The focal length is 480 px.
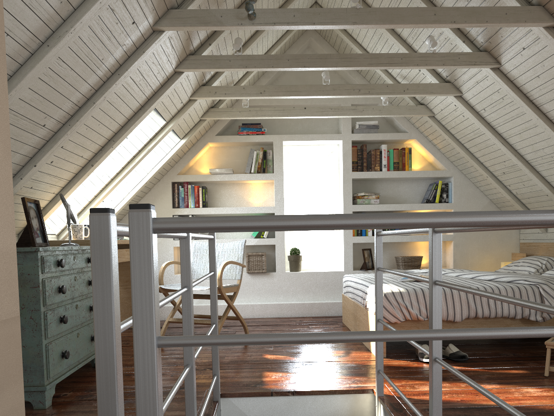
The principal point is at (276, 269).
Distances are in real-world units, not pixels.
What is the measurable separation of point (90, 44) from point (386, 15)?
147cm

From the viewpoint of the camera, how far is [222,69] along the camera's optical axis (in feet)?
10.0

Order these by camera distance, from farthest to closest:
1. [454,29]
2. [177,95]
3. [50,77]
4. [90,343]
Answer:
[177,95] → [454,29] → [90,343] → [50,77]

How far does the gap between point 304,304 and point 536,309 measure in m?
3.88

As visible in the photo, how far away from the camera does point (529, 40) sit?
2.73 meters

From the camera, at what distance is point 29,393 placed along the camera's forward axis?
225 centimetres

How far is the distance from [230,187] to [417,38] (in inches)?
90.0

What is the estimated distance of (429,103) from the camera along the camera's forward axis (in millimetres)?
4192

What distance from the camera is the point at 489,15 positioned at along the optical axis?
2474 mm

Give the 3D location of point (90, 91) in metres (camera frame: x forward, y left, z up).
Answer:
(2.45, 0.96, 0.92)

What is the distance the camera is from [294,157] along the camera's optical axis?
5.11 m

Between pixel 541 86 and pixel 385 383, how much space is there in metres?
2.09

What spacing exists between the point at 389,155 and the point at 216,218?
14.8 feet

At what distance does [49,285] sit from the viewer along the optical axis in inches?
90.4

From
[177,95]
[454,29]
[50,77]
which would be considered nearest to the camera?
[50,77]

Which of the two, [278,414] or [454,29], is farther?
[454,29]

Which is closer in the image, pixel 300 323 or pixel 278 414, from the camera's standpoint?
pixel 278 414

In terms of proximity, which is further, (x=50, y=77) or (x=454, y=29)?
(x=454, y=29)

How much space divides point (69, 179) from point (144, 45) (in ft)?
3.46

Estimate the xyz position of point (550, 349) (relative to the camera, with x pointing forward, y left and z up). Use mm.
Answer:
(2616, -1504, -438)

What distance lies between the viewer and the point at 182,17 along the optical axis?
7.99 ft

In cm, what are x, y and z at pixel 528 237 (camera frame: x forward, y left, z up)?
(473, -250, 32)

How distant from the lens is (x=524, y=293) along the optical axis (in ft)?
9.97
